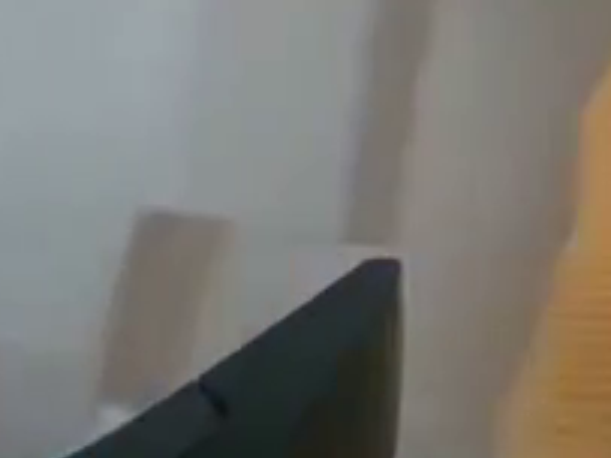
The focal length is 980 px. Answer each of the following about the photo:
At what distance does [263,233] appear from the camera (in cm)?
17.0

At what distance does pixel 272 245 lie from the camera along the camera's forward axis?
170mm

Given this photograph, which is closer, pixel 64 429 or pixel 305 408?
pixel 305 408

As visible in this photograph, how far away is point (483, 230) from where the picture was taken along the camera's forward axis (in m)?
0.164

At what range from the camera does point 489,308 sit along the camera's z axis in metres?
0.162

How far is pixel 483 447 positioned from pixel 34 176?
0.089 m

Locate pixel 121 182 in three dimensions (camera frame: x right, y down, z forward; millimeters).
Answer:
(-30, -8, 176)

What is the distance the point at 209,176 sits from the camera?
17.3cm

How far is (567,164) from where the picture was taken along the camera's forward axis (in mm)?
162

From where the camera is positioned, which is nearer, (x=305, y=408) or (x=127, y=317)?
(x=305, y=408)

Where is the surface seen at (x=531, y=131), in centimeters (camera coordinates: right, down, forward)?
(3.9, -1.7, 16.4)

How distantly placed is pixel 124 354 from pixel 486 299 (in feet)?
0.198

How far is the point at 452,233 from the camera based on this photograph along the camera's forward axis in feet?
0.540

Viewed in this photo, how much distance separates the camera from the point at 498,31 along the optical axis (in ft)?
0.549

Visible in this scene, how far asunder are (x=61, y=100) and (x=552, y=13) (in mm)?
88

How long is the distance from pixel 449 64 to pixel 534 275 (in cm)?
3.9

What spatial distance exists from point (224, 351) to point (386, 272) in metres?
0.072

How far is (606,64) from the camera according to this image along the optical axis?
163mm

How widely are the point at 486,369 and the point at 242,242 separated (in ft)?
0.151

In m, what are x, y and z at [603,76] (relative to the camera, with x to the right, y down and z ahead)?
(0.052, -0.026, 0.163)
